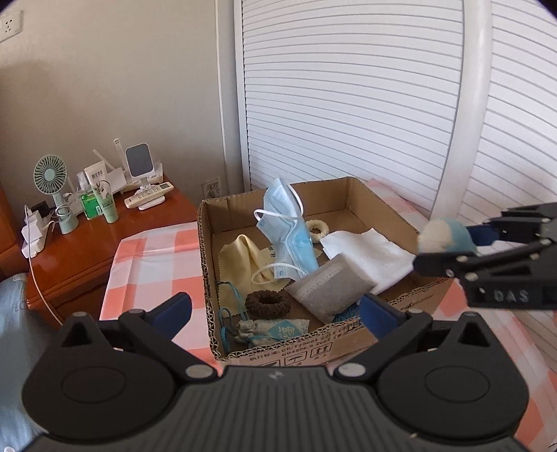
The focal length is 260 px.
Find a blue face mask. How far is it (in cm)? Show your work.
Location: (289, 233)
Endpoints: (271, 184), (297, 279)
Size in the image = √((297 - 271)² + (279 - 184)²) = 98 px
Real size ≈ 11.7 cm
Distance from the camera = focal length · real size / size in the image = 260 · 11.7 / 98 = 31.0 cm
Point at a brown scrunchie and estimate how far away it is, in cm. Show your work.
Location: (268, 303)
Endpoints: (245, 304), (290, 304)
Size in the image = 290 - 245 = 45 px
Real size ≈ 4.7 cm
Distance from the camera = focal length · real size / size in the image = 260 · 4.7 / 45 = 27.2 cm
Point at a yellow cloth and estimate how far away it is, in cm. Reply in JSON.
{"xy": [240, 264], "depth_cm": 30.8}
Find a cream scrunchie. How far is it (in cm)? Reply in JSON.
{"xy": [318, 229], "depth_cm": 39.7}
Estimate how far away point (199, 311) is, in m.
0.302
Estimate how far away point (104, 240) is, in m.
0.504
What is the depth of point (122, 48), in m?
0.543
